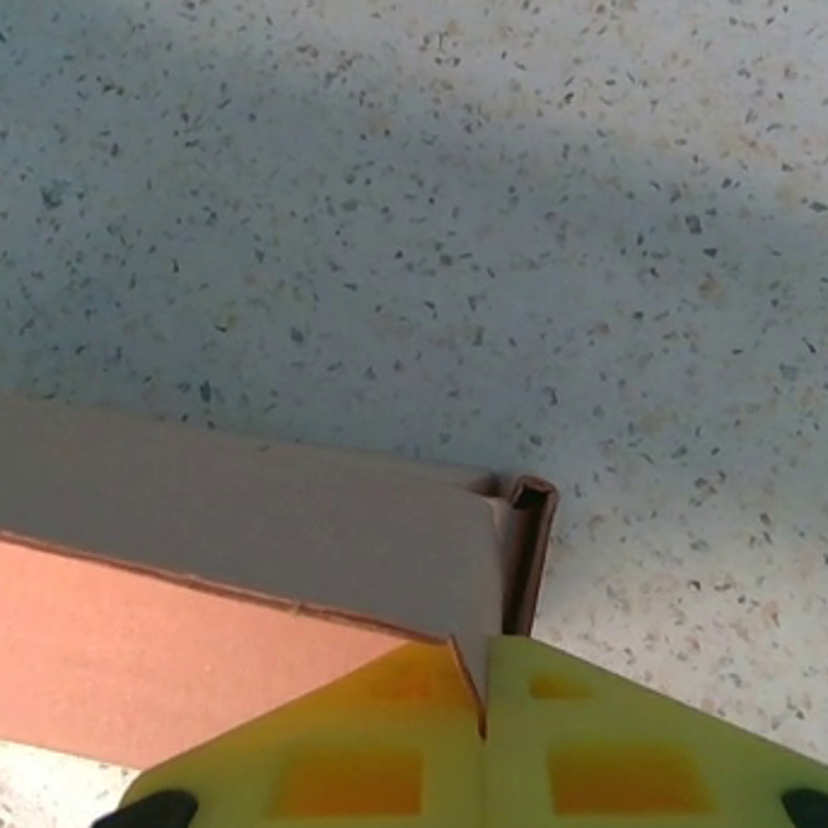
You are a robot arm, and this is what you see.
### Tell me how much farther the gripper must advance to line up with the box at (59, 556).
The approach-axis offset between the TCP and the box at (59, 556) is 1.0 cm.

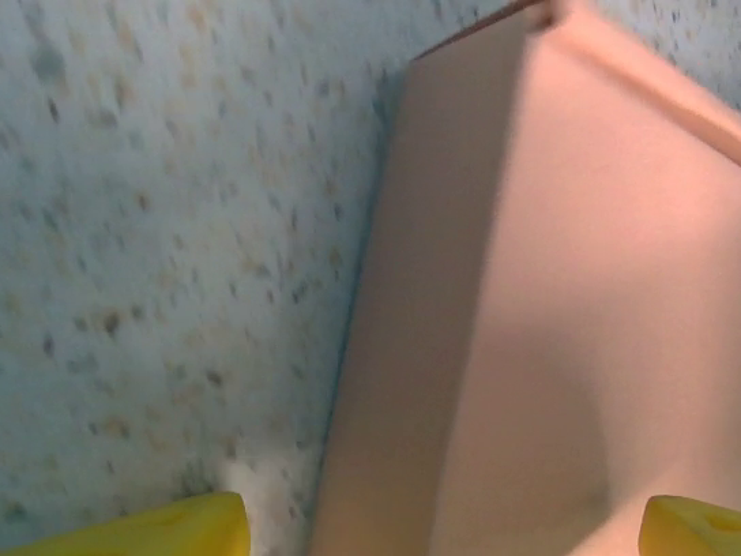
### Tell me how much farther the gripper must advance to line up with the box at (586, 312).
The approach-axis offset between the TCP and the box at (586, 312) is 1.0 cm.

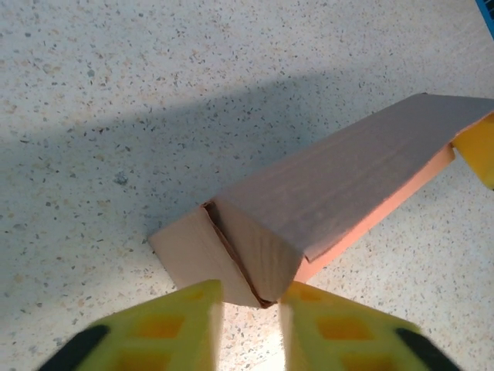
### Tell me how much farther the gripper must advance to line up with the salmon-orange folded card box at (340, 182).
The approach-axis offset between the TCP and the salmon-orange folded card box at (340, 182) is 2.7 cm.

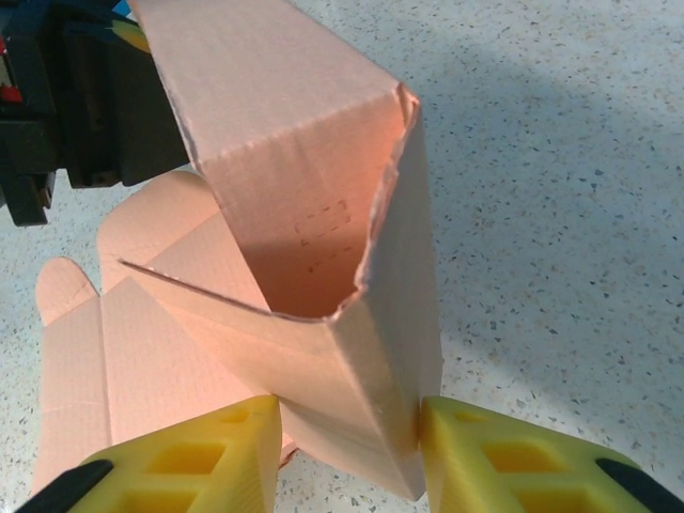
### Tell me how much farther the gripper must advance to line up with the box at (310, 171).
The approach-axis offset between the TCP and the box at (310, 171) is 0.5 cm.

